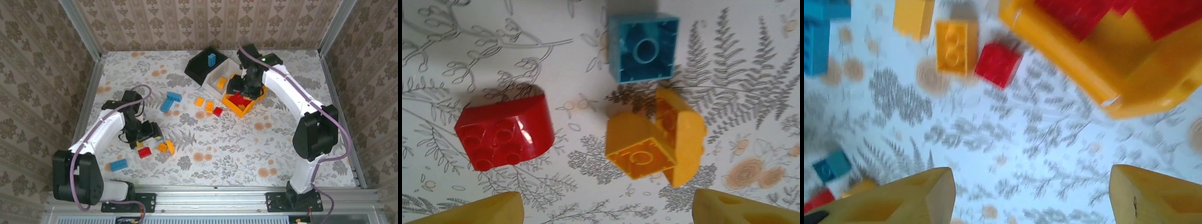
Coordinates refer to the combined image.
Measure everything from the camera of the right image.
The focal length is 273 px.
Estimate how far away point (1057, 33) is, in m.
0.193
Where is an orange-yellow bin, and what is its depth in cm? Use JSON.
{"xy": [1068, 57], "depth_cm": 19.1}
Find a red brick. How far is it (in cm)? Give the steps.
Position in the image: (998, 63)
Opposite edges: (989, 81), (1007, 46)
Apparent size = sqrt((1007 - 989)**2 + (81 - 46)**2) = 39 px
Actual size ~ 3.5 cm
Depth = focal length * actual size / apparent size = 273 * 3.5 / 39 = 24.5 cm
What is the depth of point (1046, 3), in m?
0.201
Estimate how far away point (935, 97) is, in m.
0.285
